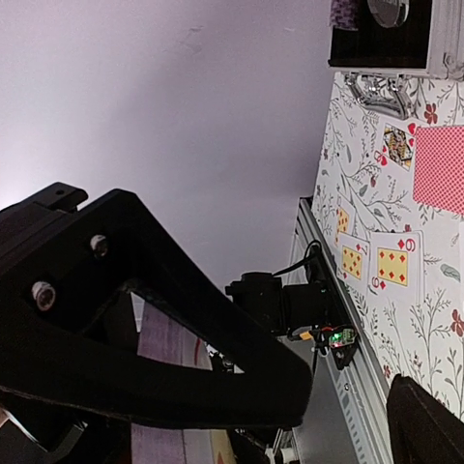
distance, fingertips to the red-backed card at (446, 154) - 0.210 m
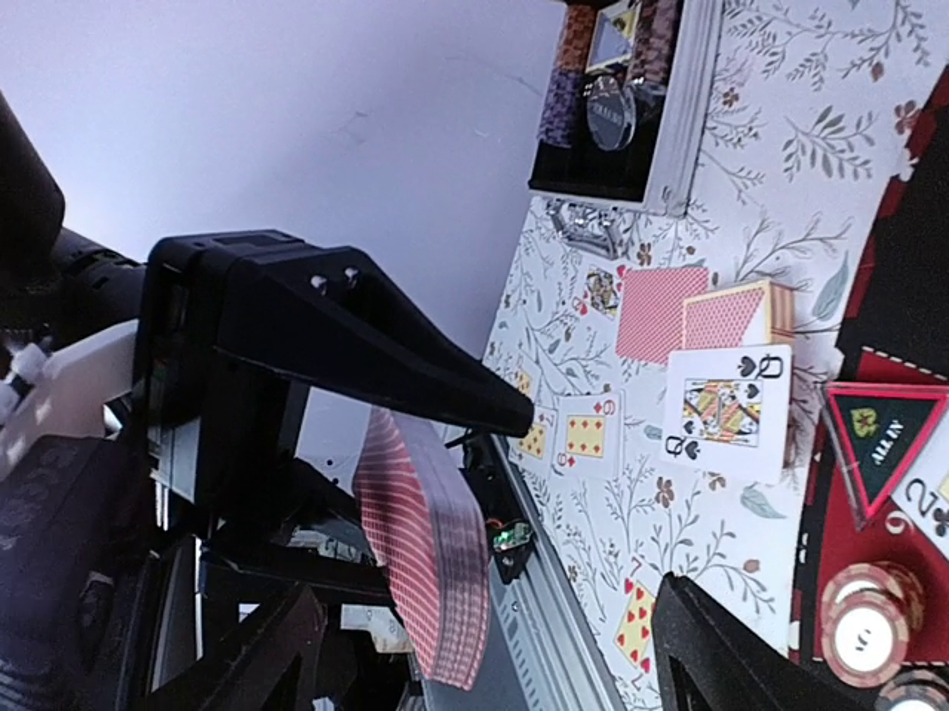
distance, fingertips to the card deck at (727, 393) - 0.186 m
